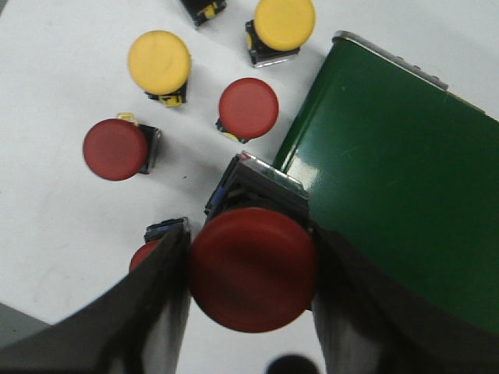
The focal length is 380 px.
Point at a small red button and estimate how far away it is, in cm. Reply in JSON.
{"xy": [248, 104], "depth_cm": 23.9}
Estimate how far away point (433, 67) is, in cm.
32.3
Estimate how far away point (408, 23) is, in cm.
31.9
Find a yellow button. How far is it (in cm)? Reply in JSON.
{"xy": [158, 54], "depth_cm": 23.5}
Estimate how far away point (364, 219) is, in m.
0.26
